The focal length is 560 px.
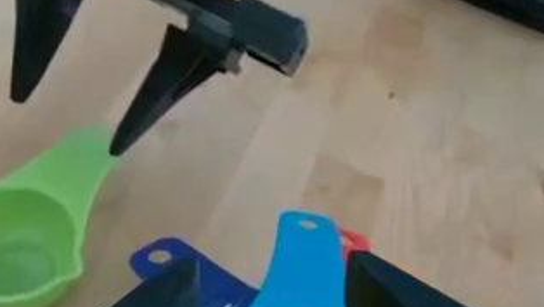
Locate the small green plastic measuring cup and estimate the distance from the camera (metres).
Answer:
(12,236), 0.277 metres

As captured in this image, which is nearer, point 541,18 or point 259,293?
point 259,293

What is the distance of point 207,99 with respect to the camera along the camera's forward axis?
39.6 centimetres

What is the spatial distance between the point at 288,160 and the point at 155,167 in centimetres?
9.0

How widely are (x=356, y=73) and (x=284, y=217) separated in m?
0.214

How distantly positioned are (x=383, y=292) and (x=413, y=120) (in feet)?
1.202

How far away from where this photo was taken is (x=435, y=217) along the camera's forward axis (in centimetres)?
37.7

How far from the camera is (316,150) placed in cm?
39.1

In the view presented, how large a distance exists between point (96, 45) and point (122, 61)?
2.4 cm

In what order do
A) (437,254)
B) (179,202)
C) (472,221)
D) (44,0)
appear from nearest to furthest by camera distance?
(44,0) < (179,202) < (437,254) < (472,221)

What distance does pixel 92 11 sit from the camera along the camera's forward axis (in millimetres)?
427

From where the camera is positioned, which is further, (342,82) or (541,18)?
(541,18)

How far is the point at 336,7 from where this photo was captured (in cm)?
51.9

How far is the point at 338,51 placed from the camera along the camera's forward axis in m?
0.475

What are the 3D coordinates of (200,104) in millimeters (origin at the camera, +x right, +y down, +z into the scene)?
(-51, -33, 390)

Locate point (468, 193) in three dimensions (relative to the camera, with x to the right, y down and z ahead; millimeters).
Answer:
(135, 28, 401)

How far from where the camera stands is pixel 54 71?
37.4 cm

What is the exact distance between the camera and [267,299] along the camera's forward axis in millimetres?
233
